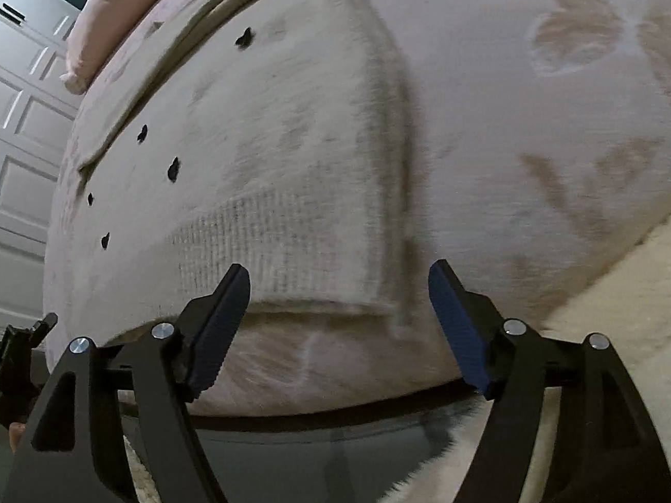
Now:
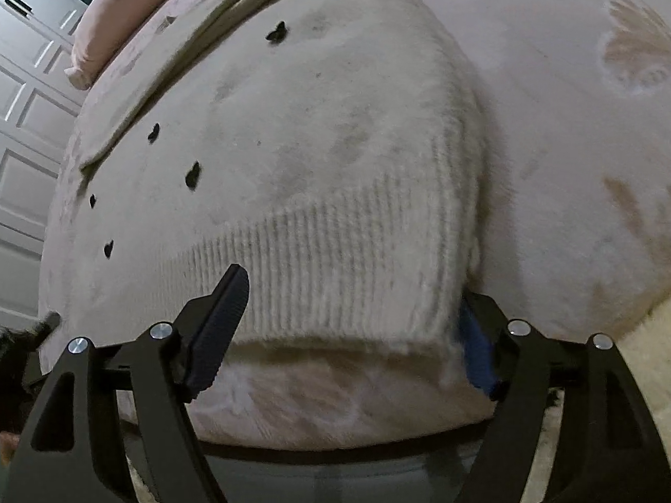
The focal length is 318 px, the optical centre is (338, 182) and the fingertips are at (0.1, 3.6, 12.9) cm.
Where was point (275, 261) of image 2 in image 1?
[235, 238]
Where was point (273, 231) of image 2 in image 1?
[233, 213]
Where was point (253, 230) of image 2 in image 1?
[218, 213]
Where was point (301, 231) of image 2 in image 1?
[255, 211]
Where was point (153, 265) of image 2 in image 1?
[141, 251]
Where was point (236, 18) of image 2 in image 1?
[212, 24]
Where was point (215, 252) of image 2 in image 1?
[190, 234]
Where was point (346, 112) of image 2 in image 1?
[293, 108]
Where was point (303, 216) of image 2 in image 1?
[256, 199]
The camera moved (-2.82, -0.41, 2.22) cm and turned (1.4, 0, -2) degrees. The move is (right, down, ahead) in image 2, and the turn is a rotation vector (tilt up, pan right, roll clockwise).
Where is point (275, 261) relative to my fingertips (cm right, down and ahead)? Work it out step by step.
In image 1: (235, 238)
Lens distortion: too large to triangulate
Depth ≈ 14.2 cm
Right of the camera ≈ -2.9 cm
Down from the camera ≈ 3.7 cm
Offset = (right, down, depth) - fingertips = (-2.9, 3.7, 14.2) - (0.1, 3.6, 12.9) = (-3.0, 0.1, 1.3) cm
If I closed now, would that point be between the fingertips? maybe
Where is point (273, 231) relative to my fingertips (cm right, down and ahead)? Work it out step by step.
In image 1: (233, 213)
Lens distortion: too large to triangulate
Depth ≈ 14.8 cm
Right of the camera = (x - centre x) * depth / focal length = (273 - 338) * 14.8 / 318 = -3.0 cm
Down from the camera = (y - centre y) * depth / focal length = (231 - 182) * 14.8 / 318 = 2.3 cm
Offset = (right, down, depth) - fingertips = (-3.0, 2.3, 14.8) - (0.1, 3.6, 12.9) = (-3.1, -1.3, 1.9) cm
If I closed now, would that point be between the fingertips? no
